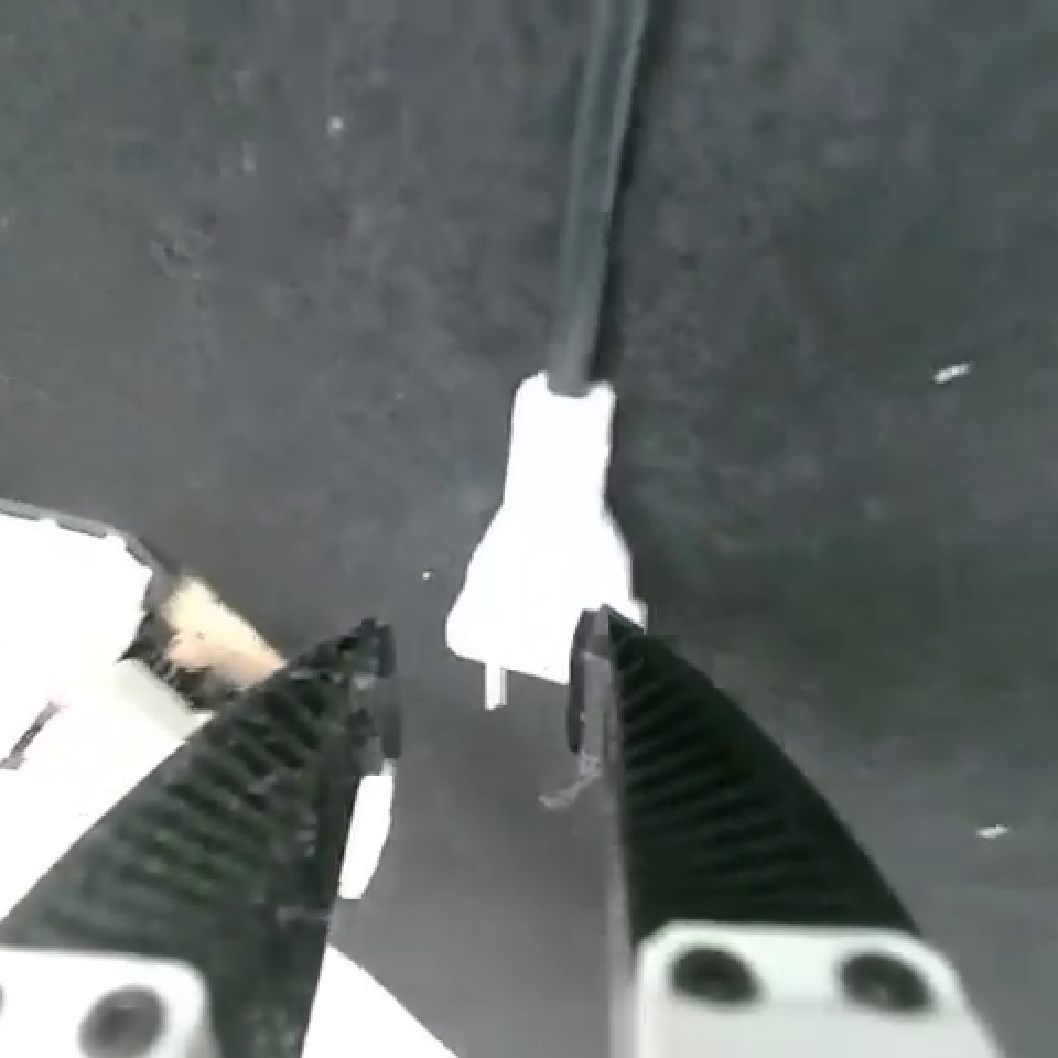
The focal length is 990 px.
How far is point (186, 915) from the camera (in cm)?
8.5
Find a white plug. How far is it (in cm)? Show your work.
Pixel: (547, 563)
Opposite edges: (489, 528), (631, 571)
Apparent size = sqrt((631 - 489)^2 + (571 - 528)^2) = 148 px
Actual size ≈ 2.0 cm
Depth = focal length * actual size / apparent size = 990 * 2.0 / 148 = 13.4 cm
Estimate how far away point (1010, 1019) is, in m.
0.177
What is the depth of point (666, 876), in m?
0.087
